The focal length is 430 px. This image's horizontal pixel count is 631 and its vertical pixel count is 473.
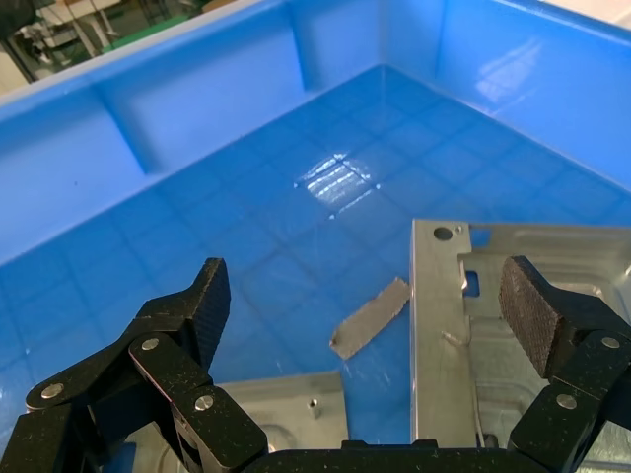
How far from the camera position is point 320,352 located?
0.803 ft

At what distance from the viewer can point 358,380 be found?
0.233 metres

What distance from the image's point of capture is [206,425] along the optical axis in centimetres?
8.2

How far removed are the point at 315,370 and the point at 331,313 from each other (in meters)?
0.037

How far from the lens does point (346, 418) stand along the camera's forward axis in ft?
0.715

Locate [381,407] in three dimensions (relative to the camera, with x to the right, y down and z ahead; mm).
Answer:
(34, 90, 222)

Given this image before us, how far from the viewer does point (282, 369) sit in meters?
0.241

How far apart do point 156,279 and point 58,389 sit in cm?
20.6

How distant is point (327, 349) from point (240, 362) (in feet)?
0.167

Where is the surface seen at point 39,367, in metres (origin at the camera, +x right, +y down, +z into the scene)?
(-0.165, 0.078, 0.261)

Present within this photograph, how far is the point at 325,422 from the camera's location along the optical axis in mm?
217

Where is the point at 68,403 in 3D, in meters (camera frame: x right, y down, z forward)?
(-0.052, 0.035, 0.092)

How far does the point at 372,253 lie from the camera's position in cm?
28.7

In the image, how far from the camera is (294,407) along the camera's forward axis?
8.79 inches

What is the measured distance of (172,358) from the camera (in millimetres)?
102
